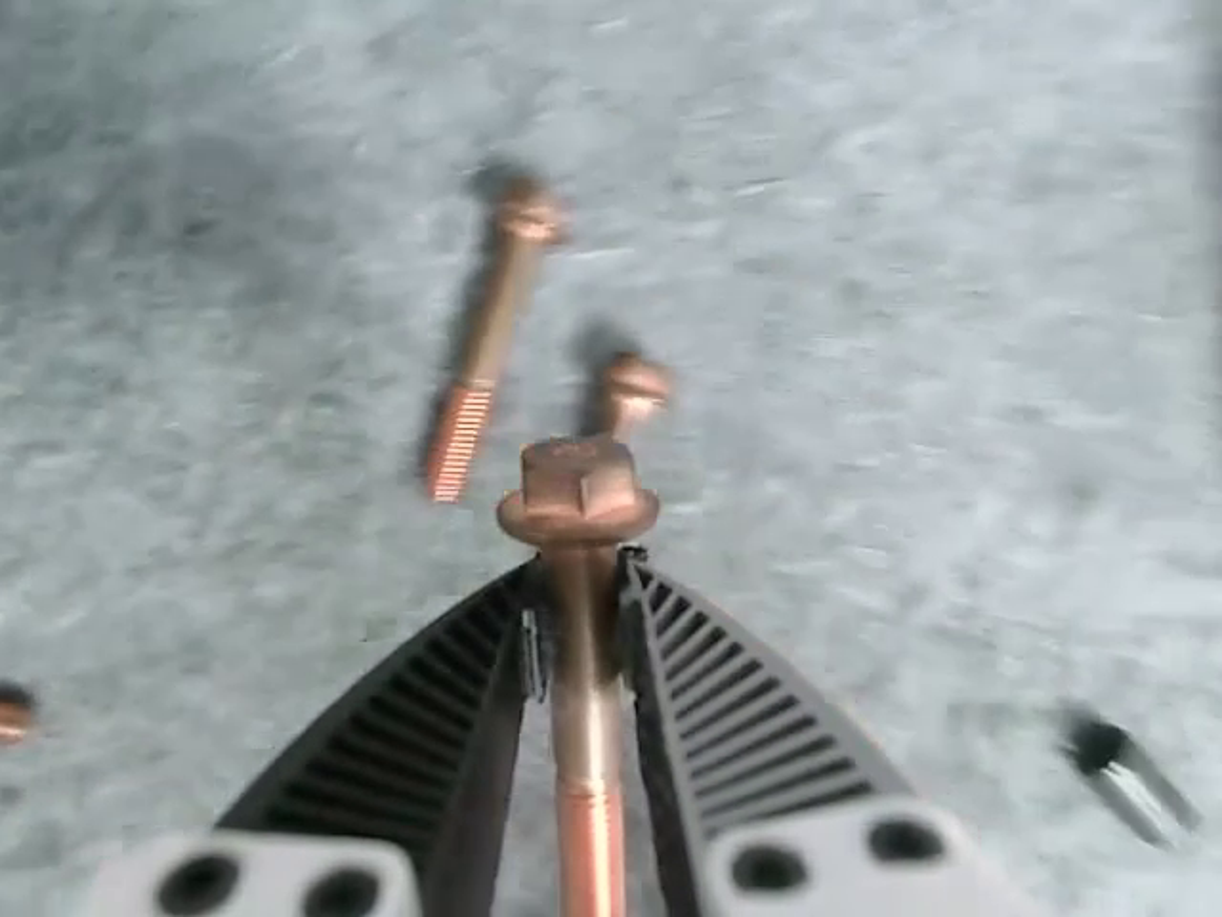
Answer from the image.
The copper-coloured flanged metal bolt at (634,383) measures 19 millimeters across.
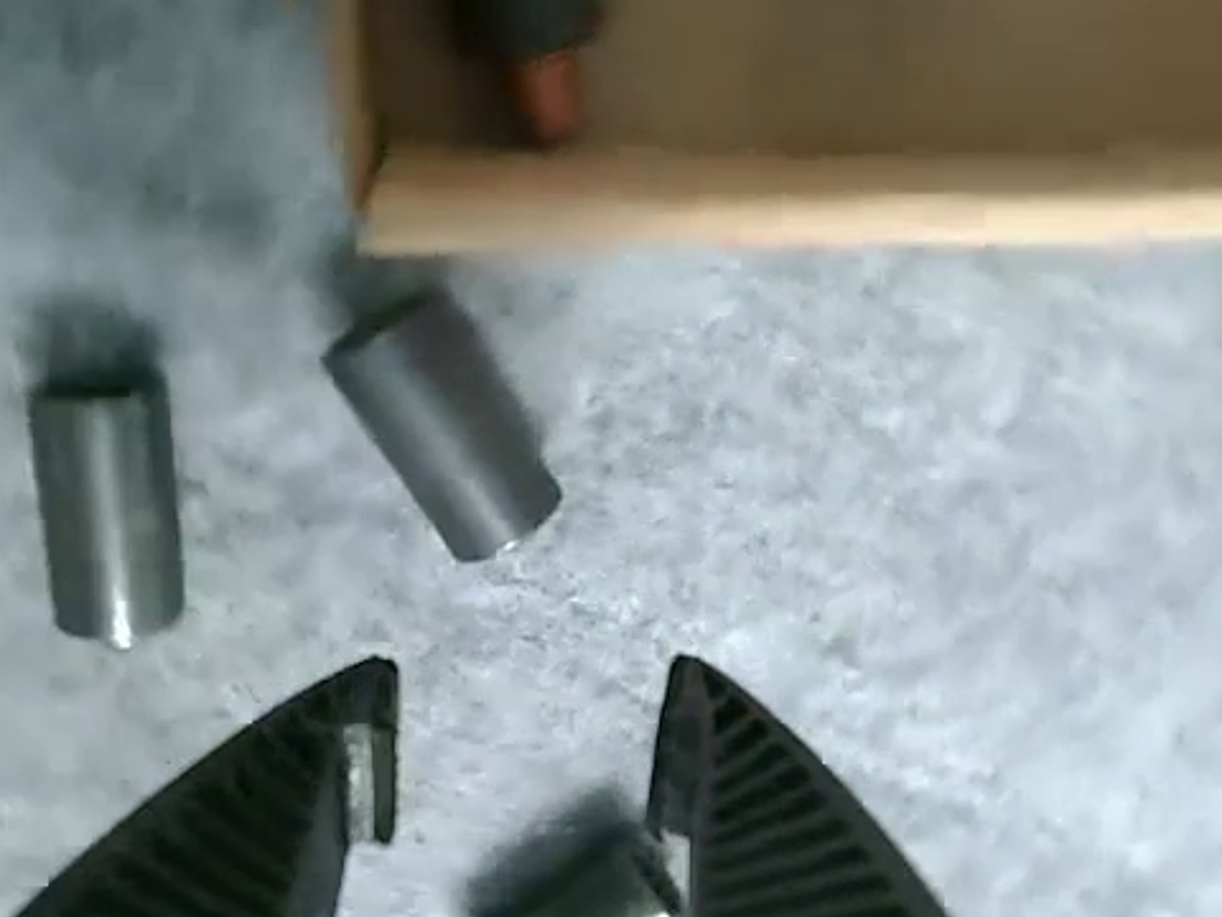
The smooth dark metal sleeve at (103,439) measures 17 millimeters across.
